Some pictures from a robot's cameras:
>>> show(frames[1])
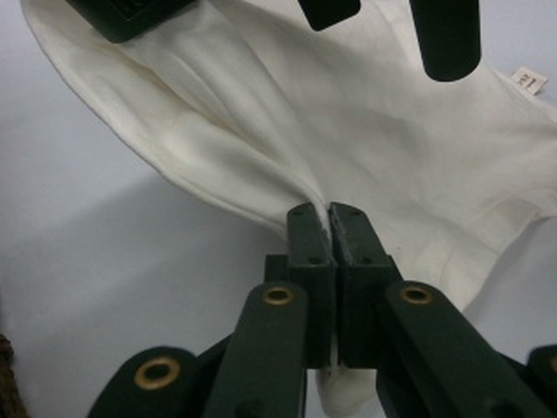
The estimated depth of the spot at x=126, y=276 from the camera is 17.0 centimeters.
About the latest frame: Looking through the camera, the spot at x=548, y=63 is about 28.7 centimeters away.
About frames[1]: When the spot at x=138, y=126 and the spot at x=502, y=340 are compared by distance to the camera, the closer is the spot at x=138, y=126.
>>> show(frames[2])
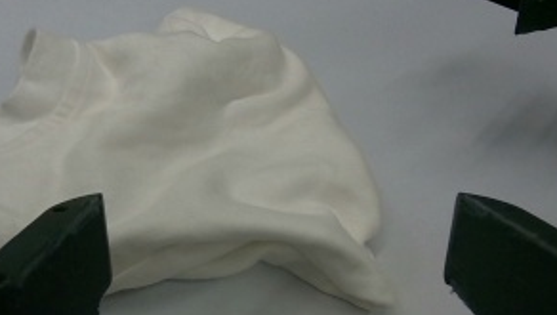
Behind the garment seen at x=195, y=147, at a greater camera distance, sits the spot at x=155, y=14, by 13.8 centimeters.
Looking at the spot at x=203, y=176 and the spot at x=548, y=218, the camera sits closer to the spot at x=203, y=176.
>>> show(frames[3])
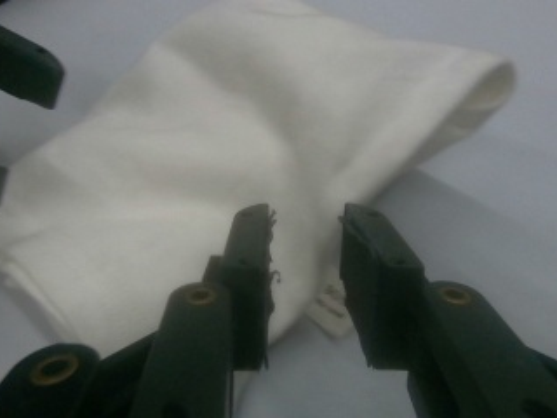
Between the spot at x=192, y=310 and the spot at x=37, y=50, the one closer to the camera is the spot at x=192, y=310.
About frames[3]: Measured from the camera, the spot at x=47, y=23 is 26.5 centimeters away.
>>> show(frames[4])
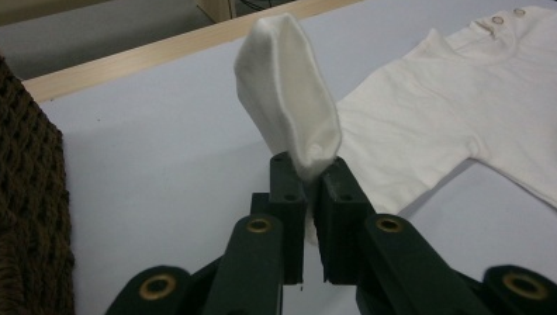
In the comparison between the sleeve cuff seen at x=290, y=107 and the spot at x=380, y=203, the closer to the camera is the sleeve cuff seen at x=290, y=107.
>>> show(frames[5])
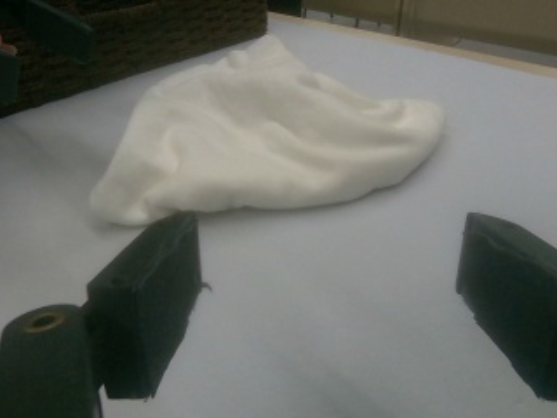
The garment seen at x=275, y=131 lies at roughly 24.2 centimeters from the camera.
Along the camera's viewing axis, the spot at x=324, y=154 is 22.1 centimeters out.
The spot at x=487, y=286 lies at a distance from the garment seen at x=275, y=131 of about 18.0 centimeters.
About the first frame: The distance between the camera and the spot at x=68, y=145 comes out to 20.5 centimeters.
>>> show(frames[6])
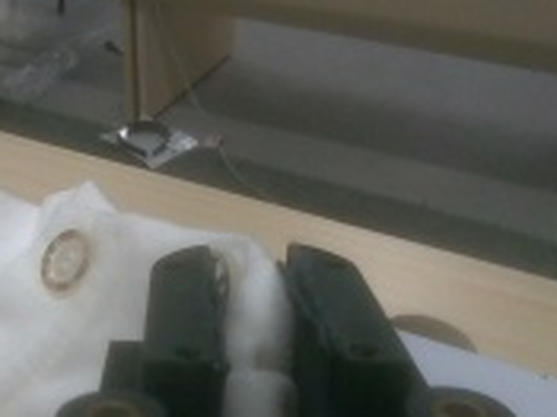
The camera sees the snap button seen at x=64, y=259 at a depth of 12.9 centimeters.
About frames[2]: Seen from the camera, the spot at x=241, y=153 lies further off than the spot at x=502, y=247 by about 10.9 centimeters.
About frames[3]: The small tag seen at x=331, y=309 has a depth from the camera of 14.0 centimeters.
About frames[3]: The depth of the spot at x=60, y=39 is 25.4 centimeters.
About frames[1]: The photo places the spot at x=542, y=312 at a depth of 17.8 centimeters.
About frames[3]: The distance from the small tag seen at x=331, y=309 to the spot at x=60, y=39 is 25.4 centimeters.
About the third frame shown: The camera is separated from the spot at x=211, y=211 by 12.6 centimeters.
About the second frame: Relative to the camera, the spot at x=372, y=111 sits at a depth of 26.8 centimeters.
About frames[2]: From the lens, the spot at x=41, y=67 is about 17.0 centimeters away.
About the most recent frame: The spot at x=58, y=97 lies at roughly 195.5 centimeters from the camera.
